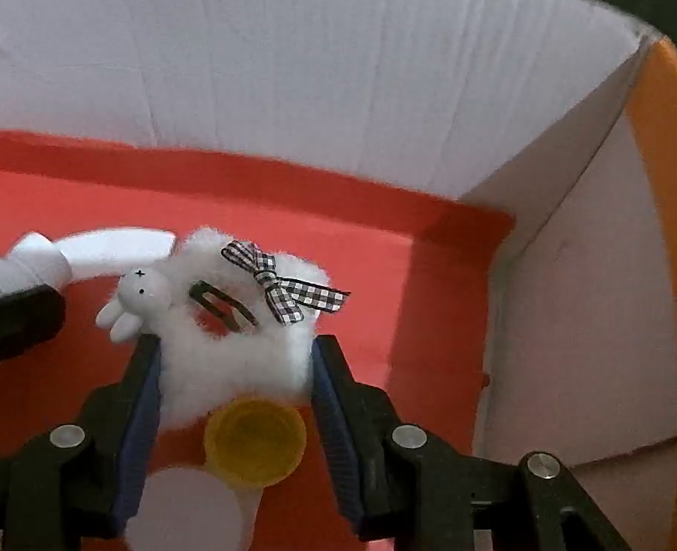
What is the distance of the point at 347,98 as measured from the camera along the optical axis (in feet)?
0.410

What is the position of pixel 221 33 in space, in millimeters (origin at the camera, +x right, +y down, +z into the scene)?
(-28, -63, 105)

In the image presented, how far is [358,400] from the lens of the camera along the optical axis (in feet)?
0.309

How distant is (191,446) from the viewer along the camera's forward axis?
0.458 ft

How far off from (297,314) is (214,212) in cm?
6.6

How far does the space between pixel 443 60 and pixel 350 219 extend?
0.076 metres

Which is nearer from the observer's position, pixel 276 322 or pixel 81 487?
pixel 81 487

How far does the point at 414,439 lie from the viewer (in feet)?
0.269

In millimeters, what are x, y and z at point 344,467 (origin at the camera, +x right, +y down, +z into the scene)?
(2, 37, 85)

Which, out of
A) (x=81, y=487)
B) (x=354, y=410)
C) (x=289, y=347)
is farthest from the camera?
(x=289, y=347)

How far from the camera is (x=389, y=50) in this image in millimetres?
108

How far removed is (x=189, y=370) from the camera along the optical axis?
0.113 meters

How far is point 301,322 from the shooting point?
0.123 m

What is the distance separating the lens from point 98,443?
71mm

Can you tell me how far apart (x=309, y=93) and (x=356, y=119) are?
0.016m

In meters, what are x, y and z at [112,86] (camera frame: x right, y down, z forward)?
(-0.066, -0.057, 0.118)

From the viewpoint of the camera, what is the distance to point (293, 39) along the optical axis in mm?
108

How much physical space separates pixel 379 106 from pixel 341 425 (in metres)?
0.086

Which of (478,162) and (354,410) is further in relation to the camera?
(478,162)

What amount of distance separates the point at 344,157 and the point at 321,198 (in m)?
0.022

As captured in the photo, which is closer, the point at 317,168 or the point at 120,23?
the point at 120,23

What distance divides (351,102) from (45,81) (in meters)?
0.098

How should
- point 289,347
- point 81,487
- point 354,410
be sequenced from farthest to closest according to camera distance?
point 289,347
point 354,410
point 81,487
